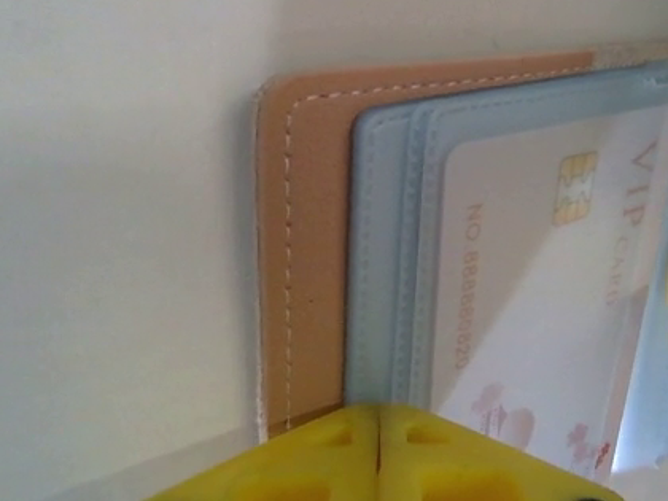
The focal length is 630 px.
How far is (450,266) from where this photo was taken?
0.091 meters

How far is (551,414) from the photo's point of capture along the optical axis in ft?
0.394

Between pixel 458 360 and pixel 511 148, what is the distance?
0.112 feet

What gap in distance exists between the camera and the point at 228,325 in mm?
84

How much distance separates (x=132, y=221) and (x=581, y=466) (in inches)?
4.31

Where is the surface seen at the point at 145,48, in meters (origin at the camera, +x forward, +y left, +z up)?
(0.066, 0.020, 0.021)

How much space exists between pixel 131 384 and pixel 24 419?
1.2cm

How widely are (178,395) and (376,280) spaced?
3.0 centimetres

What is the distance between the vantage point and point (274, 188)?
0.246 feet

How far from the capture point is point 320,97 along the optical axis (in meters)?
0.073

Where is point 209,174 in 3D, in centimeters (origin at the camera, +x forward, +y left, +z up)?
(7.5, 1.5, 0.9)

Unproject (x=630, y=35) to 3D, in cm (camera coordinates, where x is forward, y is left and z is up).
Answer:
(10.4, -5.2, 3.8)

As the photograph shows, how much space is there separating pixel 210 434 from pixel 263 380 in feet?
0.037

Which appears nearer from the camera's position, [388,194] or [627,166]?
[388,194]

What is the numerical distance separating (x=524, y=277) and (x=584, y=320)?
2.3cm

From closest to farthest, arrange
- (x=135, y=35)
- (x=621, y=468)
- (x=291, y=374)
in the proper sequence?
(x=135, y=35) < (x=291, y=374) < (x=621, y=468)

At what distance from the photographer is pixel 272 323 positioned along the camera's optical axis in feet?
0.270

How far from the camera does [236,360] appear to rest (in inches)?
3.43

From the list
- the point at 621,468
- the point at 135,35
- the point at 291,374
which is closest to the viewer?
the point at 135,35

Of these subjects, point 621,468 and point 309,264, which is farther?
point 621,468

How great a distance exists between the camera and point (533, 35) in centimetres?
9.3

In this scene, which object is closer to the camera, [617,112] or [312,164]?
[312,164]

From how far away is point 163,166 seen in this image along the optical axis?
0.235 ft
